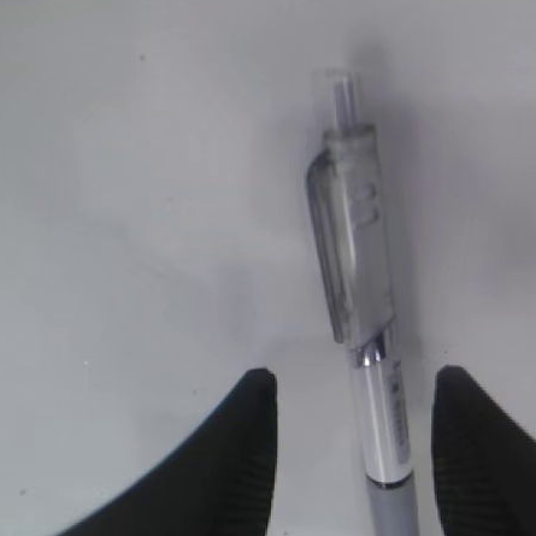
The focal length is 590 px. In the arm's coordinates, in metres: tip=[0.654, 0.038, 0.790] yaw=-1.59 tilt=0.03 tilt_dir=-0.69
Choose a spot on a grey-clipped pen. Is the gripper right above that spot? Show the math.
Grey-clipped pen: at (367, 335)
Spot straight below the gripper: (352, 375)
Error right in the image ≈ 0.004 m
Error up in the image ≈ 0.010 m
Image right, in the arm's axes = (cos(yaw), sin(yaw)) = (cos(-1.59), sin(-1.59)) = (-0.019, -1.000)
Image up, in the arm's axes = (-sin(yaw), cos(yaw)) = (1.000, -0.019)
Move = error right × image right + error up × image up = 0.004 × (-0.019, -1.000) + 0.010 × (1.000, -0.019) = (0.010, -0.004) m
New position = tip + move = (0.654, 0.038) + (0.010, -0.004) = (0.664, 0.034) m
Distance to move = √(0.010² + (-0.004)²) = 0.011 m
Lined up (within 0.02 m)? 0.011 < 0.02, so yes
